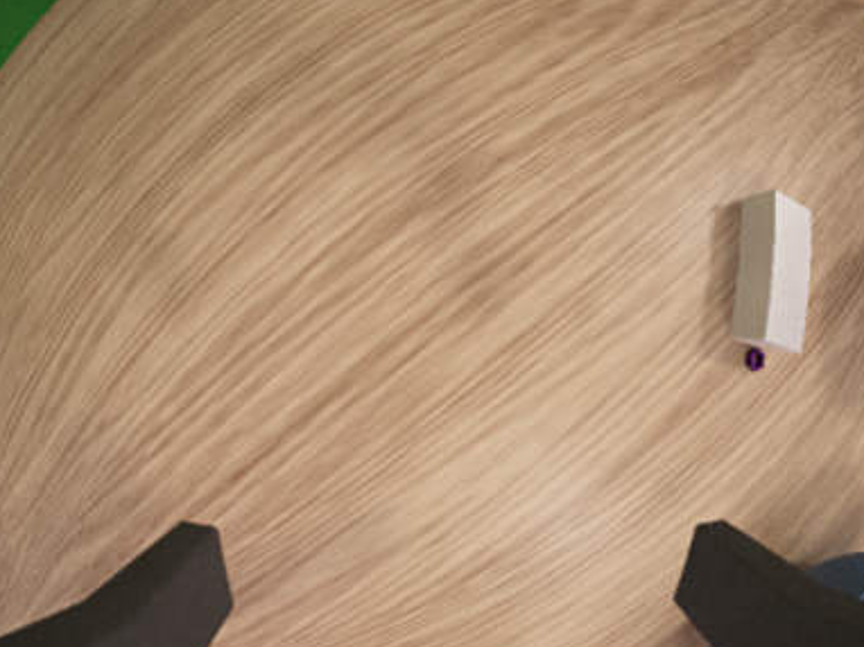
| planar fingertip move to the box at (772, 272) | 5.2 inches to the right and 2.9 inches up. |
| planar fingertip move to the nut | 5.8 inches to the right and 1.4 inches up. |
| planar fingertip move to the point at (281, 311) | 2.4 inches to the left and 2.1 inches up. |
| planar fingertip move to the point at (48, 571) | 10.2 inches to the left and 4.1 inches down. |
| planar fingertip move to the point at (677, 39) | 4.6 inches to the right and 7.7 inches up. |
| TCP to the nut along tool axis | 3.2 inches. |
